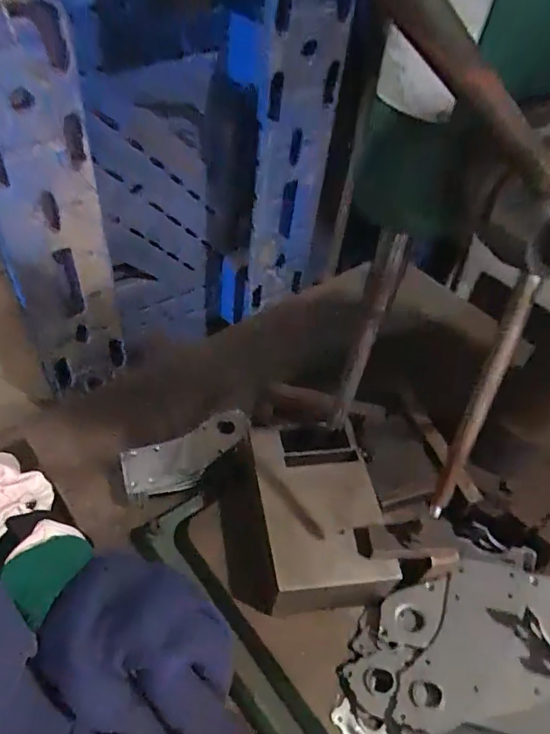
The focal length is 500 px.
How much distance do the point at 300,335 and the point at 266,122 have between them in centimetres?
34.5

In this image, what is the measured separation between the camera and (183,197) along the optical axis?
37.21 inches

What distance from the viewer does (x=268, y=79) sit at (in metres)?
0.817

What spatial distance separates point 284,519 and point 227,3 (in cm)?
68.9

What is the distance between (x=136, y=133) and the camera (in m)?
0.828

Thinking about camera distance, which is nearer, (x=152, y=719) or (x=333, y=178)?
(x=152, y=719)

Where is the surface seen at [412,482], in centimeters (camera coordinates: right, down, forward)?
(15.5, 13.5, 58.6)

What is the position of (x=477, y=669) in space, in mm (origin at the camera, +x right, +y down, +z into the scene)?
(175, 264, 432)

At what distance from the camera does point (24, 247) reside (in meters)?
0.721

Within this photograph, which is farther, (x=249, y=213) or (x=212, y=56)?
(x=249, y=213)

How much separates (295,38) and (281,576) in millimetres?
702

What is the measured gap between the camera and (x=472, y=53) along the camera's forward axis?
0.560 ft

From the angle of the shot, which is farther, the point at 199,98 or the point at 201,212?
the point at 201,212

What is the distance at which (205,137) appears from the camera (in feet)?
3.005

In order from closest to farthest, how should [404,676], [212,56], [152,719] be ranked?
[152,719], [404,676], [212,56]

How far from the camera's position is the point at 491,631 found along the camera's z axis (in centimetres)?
45.6

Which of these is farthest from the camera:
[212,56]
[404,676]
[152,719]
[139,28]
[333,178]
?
[333,178]

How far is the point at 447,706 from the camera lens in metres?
0.416

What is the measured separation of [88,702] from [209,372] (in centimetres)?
67.6

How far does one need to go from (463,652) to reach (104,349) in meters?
0.699

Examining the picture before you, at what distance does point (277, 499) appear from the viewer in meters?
0.503

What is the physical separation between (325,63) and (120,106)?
0.310 metres

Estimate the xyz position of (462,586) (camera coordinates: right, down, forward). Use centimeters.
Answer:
(18.1, 21.6, 49.1)
